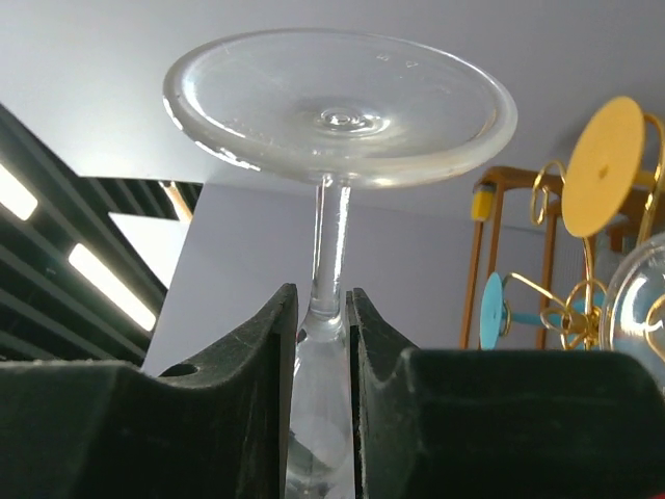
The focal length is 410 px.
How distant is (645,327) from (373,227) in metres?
0.772

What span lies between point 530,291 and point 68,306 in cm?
250.0

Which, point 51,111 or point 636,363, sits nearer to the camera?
point 636,363

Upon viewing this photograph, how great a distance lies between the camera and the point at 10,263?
1895 millimetres

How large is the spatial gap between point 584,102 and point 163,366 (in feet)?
2.891

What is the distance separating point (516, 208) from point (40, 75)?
3.109 feet

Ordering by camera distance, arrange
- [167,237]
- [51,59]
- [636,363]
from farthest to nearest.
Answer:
[167,237] > [51,59] > [636,363]

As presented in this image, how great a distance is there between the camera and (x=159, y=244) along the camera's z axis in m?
1.247

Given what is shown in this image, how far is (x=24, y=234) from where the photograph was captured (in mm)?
1945

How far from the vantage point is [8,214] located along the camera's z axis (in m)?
1.841

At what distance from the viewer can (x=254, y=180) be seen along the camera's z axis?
937 mm

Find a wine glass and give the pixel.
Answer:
(323, 296)

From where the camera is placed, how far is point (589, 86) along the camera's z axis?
1.881 ft

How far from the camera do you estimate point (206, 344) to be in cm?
83.7

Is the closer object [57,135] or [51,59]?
[51,59]

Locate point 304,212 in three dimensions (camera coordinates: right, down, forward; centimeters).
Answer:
(-8.2, -7.9, 95.0)

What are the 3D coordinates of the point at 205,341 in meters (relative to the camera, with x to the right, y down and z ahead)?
(-0.278, 0.195, 0.839)

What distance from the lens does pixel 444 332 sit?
0.837 meters
